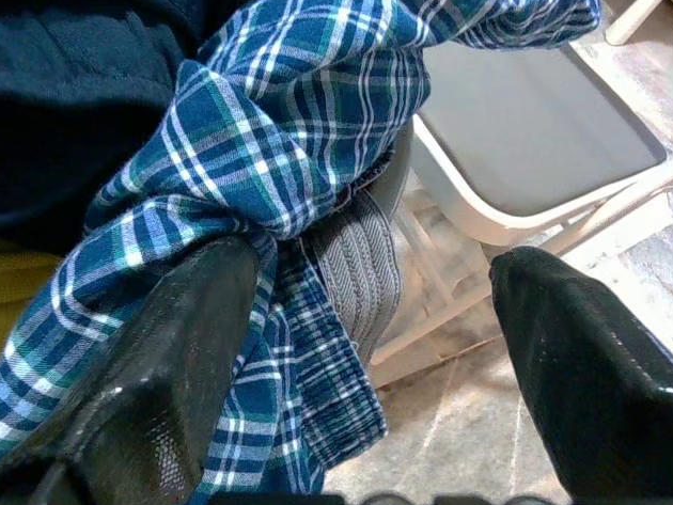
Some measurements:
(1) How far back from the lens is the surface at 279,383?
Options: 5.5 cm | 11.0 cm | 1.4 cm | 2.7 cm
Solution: 11.0 cm
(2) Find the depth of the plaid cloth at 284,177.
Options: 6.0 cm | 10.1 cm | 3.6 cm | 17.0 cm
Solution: 10.1 cm
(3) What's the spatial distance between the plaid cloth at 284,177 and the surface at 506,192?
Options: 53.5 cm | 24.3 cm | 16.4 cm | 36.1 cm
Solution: 36.1 cm
